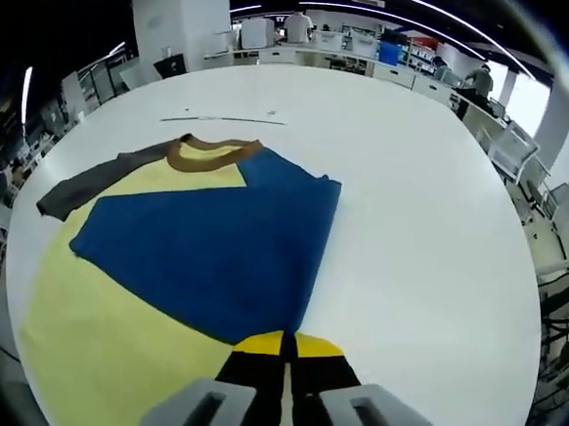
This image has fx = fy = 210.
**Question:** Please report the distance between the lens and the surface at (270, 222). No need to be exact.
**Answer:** 16 centimeters

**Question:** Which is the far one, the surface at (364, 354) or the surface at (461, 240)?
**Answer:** the surface at (461, 240)

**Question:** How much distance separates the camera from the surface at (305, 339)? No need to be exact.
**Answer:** 9 centimeters

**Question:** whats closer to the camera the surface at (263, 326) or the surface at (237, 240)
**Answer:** the surface at (263, 326)

